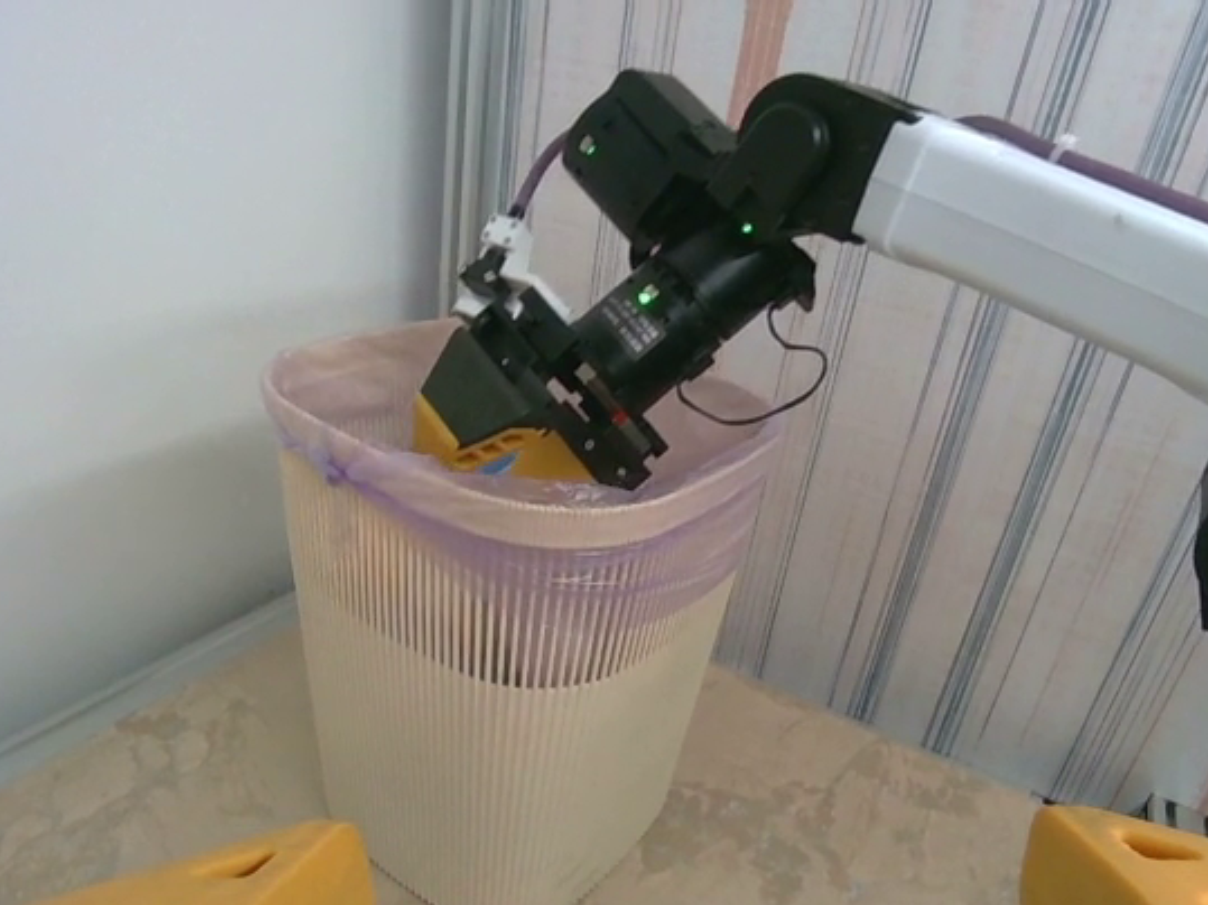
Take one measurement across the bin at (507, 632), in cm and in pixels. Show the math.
True size ≈ 24.4 cm
Edges: (294, 570), (696, 696)
Apparent size = √((696 − 294)² + (696 − 570)²) = 421 px
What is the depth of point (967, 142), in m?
0.34
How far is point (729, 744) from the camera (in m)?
0.71
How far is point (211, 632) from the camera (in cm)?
80.8
